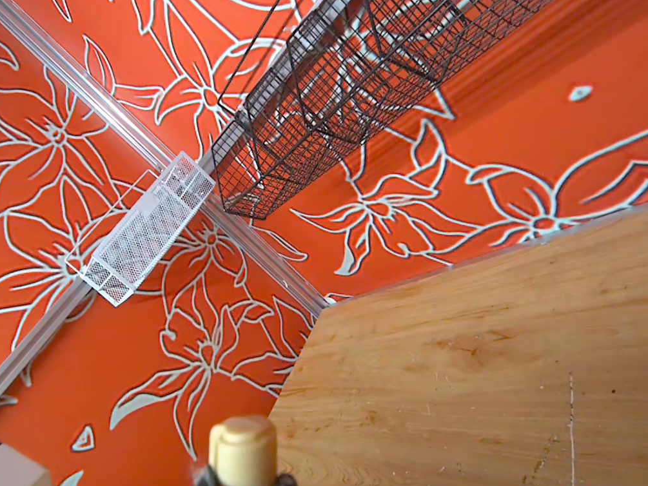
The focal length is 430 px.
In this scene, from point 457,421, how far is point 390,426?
99mm

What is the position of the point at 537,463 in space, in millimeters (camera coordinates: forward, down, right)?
(419, 182, 182)

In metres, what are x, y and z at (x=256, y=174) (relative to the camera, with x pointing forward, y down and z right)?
(0.802, -0.119, -0.132)

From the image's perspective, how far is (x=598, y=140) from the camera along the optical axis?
21.35 inches

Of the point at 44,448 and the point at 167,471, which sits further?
the point at 167,471

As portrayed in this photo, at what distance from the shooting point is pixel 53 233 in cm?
72.4

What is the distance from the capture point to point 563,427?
1.397ft

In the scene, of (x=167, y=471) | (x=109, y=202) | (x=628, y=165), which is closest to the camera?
(x=628, y=165)

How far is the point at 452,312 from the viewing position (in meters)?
0.648

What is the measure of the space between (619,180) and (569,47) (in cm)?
16.3

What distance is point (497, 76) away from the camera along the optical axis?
21.15 inches

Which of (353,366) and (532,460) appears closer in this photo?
(532,460)

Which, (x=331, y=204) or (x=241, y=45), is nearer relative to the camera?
(x=241, y=45)

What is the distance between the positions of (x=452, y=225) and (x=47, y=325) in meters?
0.677

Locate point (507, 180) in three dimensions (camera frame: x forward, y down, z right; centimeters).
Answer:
(62.0, -7.6, 23.0)

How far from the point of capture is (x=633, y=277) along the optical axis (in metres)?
0.486

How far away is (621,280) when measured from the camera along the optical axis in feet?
1.611

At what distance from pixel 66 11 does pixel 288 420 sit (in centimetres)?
80.9

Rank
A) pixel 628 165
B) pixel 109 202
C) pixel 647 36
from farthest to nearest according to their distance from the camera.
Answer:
1. pixel 109 202
2. pixel 628 165
3. pixel 647 36

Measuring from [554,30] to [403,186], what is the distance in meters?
0.267

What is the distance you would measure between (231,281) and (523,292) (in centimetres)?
55.7

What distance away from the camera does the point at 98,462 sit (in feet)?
2.194

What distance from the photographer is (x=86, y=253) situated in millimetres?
750
